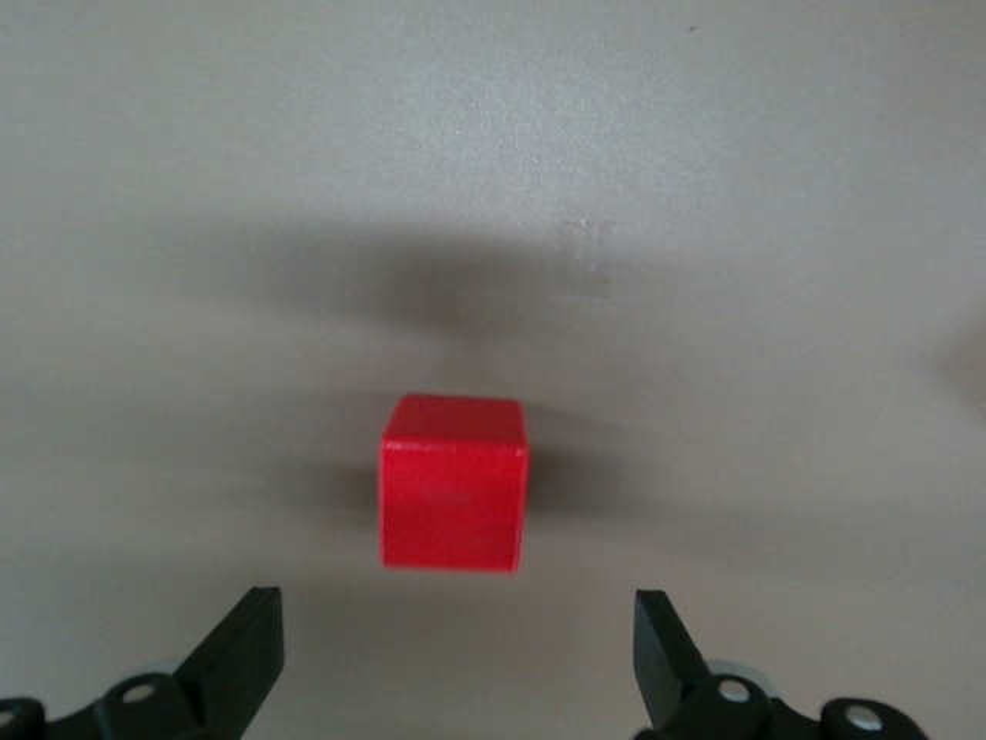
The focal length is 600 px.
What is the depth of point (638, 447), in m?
0.256
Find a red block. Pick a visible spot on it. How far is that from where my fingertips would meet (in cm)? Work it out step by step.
Where the fingertips would meet: pixel (460, 602), depth ~ 16.4 cm
Red block: pixel (453, 454), depth ~ 20.3 cm
Forward = object depth - fingertip depth = 20.3 - 16.4 = 3.9 cm
Right of the fingertips ~ -0.5 cm
Down from the fingertips ~ -3.6 cm
Total distance = sqrt(forward**2 + right**2 + down**2) = sqrt(3.9**2 + (-0.5)**2 + (-3.6)**2) = 5.3 cm
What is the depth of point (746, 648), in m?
0.289
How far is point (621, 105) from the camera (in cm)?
21.6
